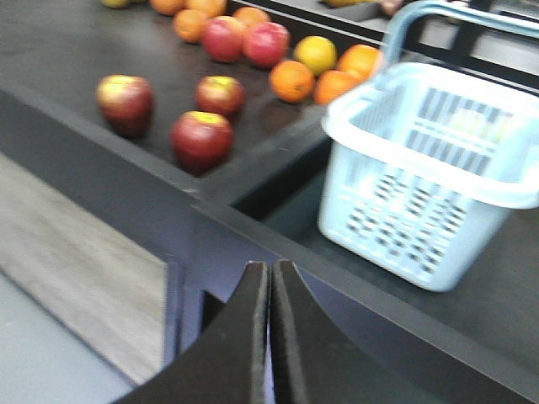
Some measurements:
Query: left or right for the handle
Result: right
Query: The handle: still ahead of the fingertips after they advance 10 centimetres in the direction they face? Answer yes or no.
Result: yes
